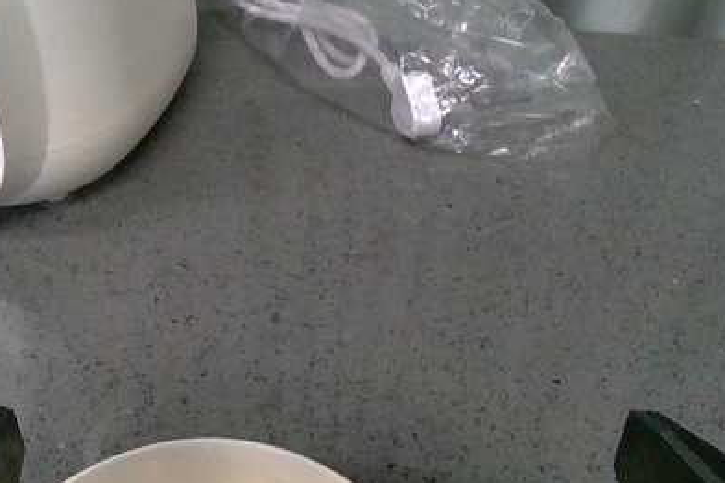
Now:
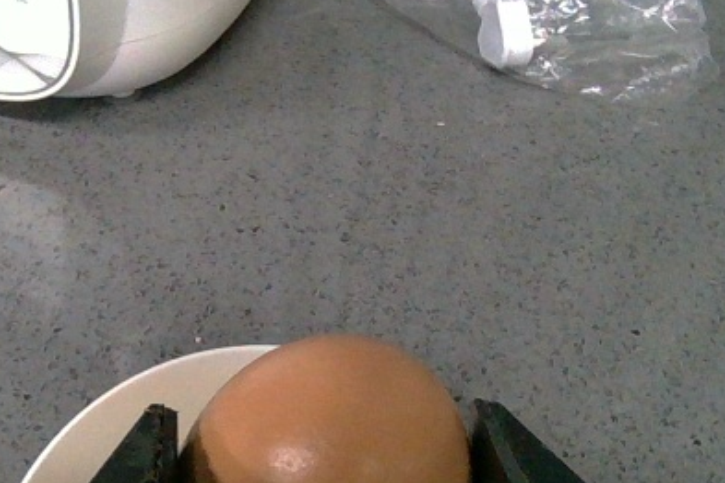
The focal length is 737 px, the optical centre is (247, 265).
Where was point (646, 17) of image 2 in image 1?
[540, 80]
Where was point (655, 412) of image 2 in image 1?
[580, 458]
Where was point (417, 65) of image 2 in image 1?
[337, 142]
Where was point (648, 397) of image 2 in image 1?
[572, 444]
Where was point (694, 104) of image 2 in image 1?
[597, 154]
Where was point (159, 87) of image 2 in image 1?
[91, 188]
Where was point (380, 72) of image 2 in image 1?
[302, 153]
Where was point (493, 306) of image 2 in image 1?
[420, 371]
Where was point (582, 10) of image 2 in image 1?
[479, 80]
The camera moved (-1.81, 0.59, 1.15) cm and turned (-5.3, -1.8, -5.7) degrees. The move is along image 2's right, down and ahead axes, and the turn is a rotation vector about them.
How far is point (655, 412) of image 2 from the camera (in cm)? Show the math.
In image 1: (580, 458)
Lens distortion: small
Without the rotation = (580, 458) rotated by (5.3, 1.8, 5.7) degrees = (583, 422)
Parallax in x = 583 - 655 = -72 px
Pixels from centre = 583 - 247 = 336 px
Depth = (focal length × move right - pixels from centre × move ahead) / parallax = (737 × (-1.81) - 336 × 1.15) / (-72) = (-1333.97 - 386.4) / (-72) = -1720.37 / (-72) = 23.9 cm
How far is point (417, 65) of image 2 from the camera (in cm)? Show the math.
In image 1: (337, 142)
Lens distortion: small
Without the rotation = (337, 142) rotated by (5.3, 1.8, 5.7) degrees = (378, 81)
Parallax in x = 378 - 417 = -39 px
Pixels from centre = 378 - 247 = 131 px
Depth = (focal length × move right - pixels from centre × move ahead) / parallax = (737 × (-1.81) - 131 × 1.15) / (-39) = (-1333.97 - 150.65) / (-39) = -1484.62 / (-39) = 38.1 cm
